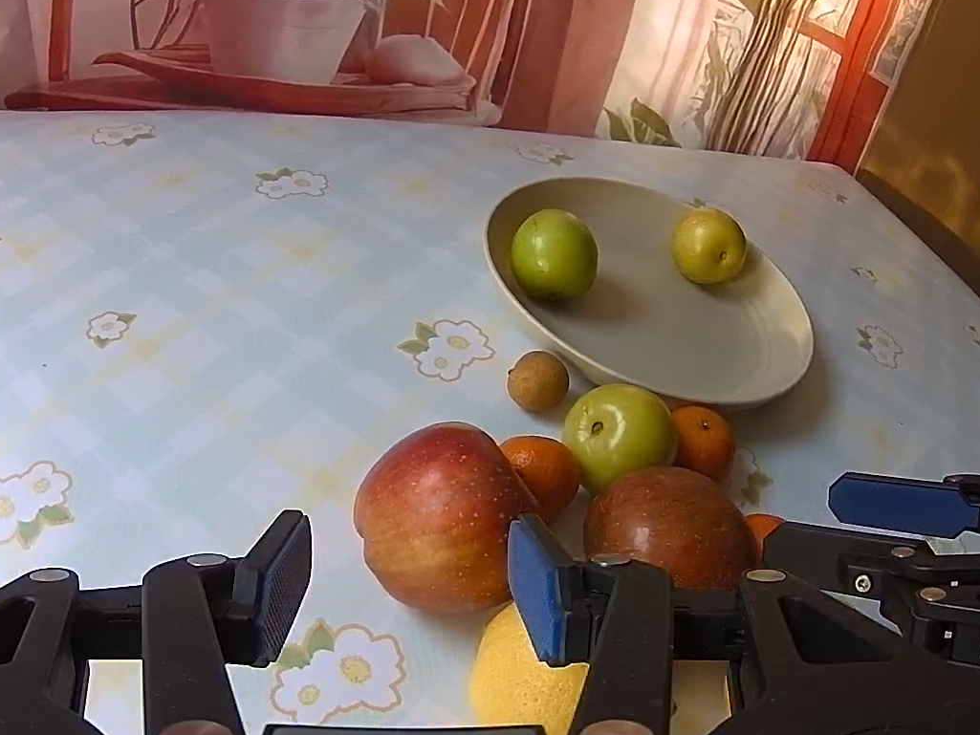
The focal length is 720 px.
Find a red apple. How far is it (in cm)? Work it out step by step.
Location: (440, 515)
Opposite edges: (392, 446), (501, 604)
Size in pixels = √((501 − 392)² + (604 − 446)²) = 192 px
Physical size ≈ 6.4 cm
Distance = focal length × physical size ÷ size in pixels = 720 × 6.4 ÷ 192 = 24.0 cm
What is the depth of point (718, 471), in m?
0.288
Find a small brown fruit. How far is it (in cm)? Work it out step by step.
Location: (535, 378)
Opposite edges: (520, 407), (558, 358)
Size in pixels = √((558 − 520)² + (407 − 358)²) = 62 px
Physical size ≈ 2.8 cm
Distance = focal length × physical size ÷ size in pixels = 720 × 2.8 ÷ 62 = 32.5 cm
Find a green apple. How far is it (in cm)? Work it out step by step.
Location: (616, 433)
Opposite edges: (571, 450), (671, 411)
Size in pixels = √((671 − 571)² + (450 − 411)²) = 107 px
Physical size ≈ 4.4 cm
Distance = focal length × physical size ÷ size in pixels = 720 × 4.4 ÷ 107 = 29.6 cm
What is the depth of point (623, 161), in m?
0.546
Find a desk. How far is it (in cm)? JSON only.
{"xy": [85, 306], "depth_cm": 33.5}
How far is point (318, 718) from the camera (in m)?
0.215
